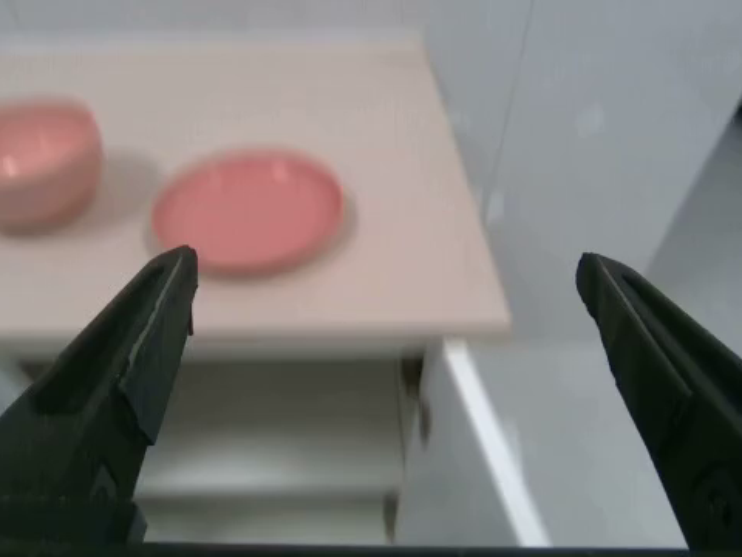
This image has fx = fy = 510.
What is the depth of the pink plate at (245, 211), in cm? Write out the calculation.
Physical size ≈ 17.6 cm
Edge pixels: (153, 211), (342, 211)
Apparent size = 342 - 153 = 189 px
Depth = focal length · physical size / apparent size = 510 · 17.6 / 189 = 47.5 cm
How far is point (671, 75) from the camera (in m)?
0.867
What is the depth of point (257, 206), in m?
0.504
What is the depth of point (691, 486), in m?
0.086
